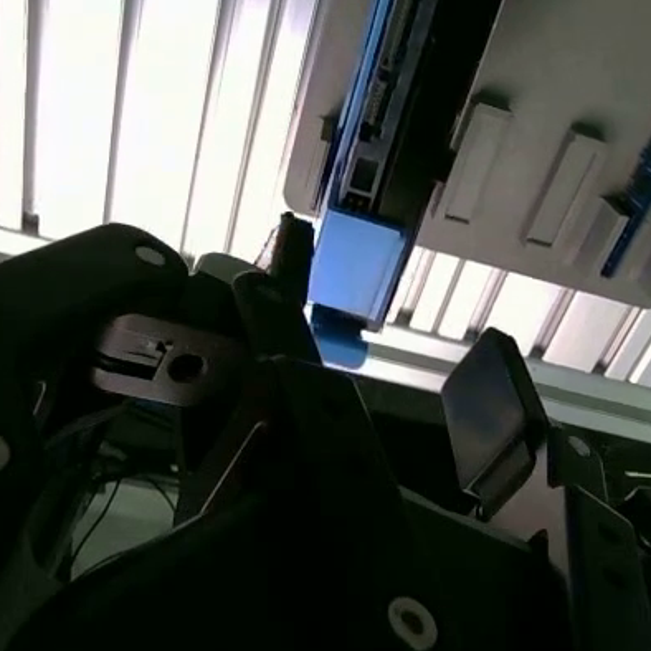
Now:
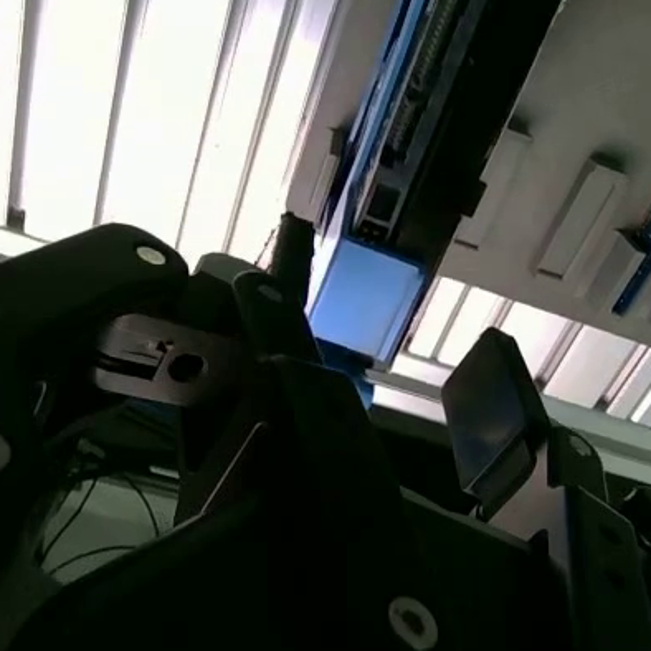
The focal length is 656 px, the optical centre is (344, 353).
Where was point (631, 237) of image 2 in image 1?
[615, 202]
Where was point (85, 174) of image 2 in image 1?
[92, 175]
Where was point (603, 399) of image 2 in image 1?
[601, 362]
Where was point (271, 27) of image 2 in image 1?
[259, 22]
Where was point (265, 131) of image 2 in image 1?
[259, 123]
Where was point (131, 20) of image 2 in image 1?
[128, 21]
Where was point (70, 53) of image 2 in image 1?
[71, 62]
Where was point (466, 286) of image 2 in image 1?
[460, 260]
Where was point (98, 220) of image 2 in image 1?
[105, 222]
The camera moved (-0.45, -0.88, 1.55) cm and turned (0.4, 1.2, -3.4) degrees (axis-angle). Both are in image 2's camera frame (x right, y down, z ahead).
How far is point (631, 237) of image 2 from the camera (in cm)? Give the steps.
Match in image 1: (615, 202)
Lens distortion: small
Corrected for the turn = (615, 202) rotated by (-0.4, -1.2, 3.4) degrees = (607, 224)
Shift in x = 607 - 631 = -24 px
Pixels from centre = 607 - 344 = 263 px
Depth = (focal length * move right - pixels from centre * move ahead) / shift = (656 * (-0.45) - 263 * 1.55) / (-24) = (-295.2 - 407.65) / (-24) = -702.85 / (-24) = 29.3 cm
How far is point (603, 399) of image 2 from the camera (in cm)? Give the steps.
Match in image 1: (601, 362)
Lens distortion: small
Corrected for the turn = (601, 362) rotated by (-0.4, -1.2, 3.4) degrees = (584, 381)
Shift in x = 584 - 603 = -19 px
Pixels from centre = 584 - 344 = 240 px
Depth = (focal length * move right - pixels from centre * move ahead) / shift = (656 * (-0.45) - 240 * 1.55) / (-19) = (-295.2 - 372) / (-19) = -667.2 / (-19) = 35.1 cm
